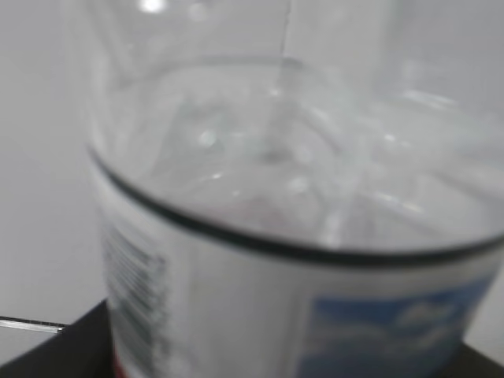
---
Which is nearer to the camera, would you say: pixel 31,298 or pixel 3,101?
pixel 3,101
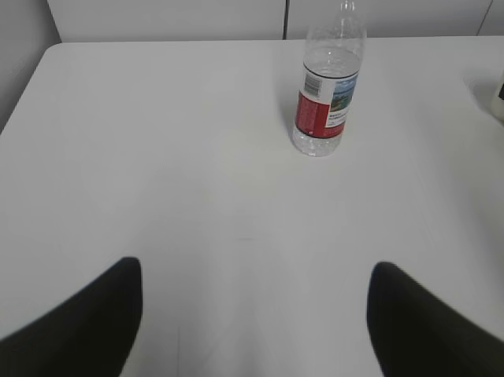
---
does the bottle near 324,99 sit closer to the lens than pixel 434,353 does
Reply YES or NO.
NO
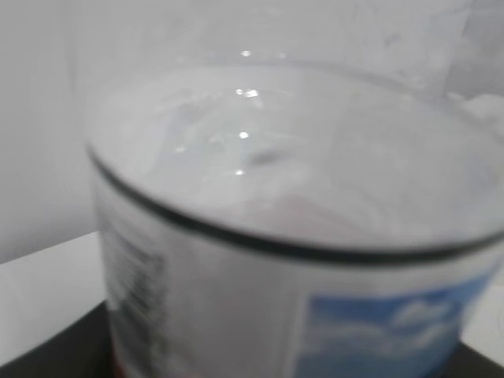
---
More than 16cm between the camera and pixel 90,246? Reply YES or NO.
YES
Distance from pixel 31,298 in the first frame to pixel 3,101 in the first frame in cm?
15.1
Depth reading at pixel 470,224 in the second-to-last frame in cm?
43.5
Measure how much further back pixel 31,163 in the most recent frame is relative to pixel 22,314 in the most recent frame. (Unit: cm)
5.5
